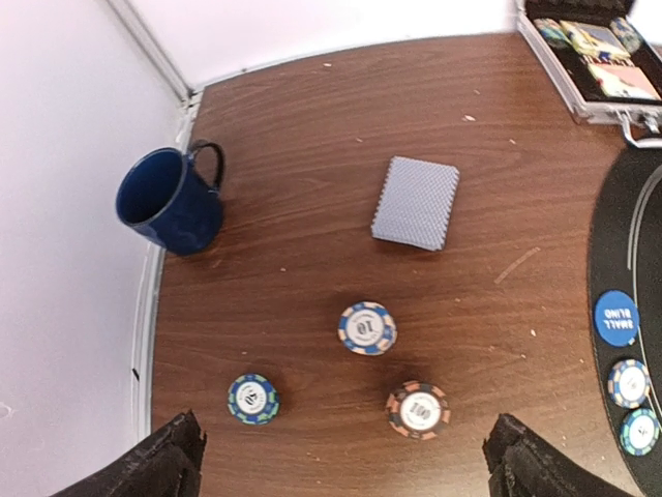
Say whether the red-edged chip at column 417, row 410 is located less than 21 inches from the camera that shot this. (Y/N)
Y
Find the distance between the red-edged chip at column 417, row 410 and the case at column 571, row 75.
Best guess: 15.9 inches.
The card deck at column 415, row 202 or the desk at column 309, row 124, which one's closer?
Going with the card deck.
What is the direct line distance between the blue-edged chip at column 365, row 328 and the teal-edged chip at column 251, row 398?
Straight line: 4.3 inches.
Which is the far one, the teal-edged chip at column 251, row 398 or the surface at column 203, row 258?
I'd go with the surface at column 203, row 258.
How far back from the lens is the case at column 571, row 75?
That's 12.4 inches.
What is the direct line distance between the card deck at column 415, row 202 and the surface at column 181, row 140?
Roughly 14.4 inches.
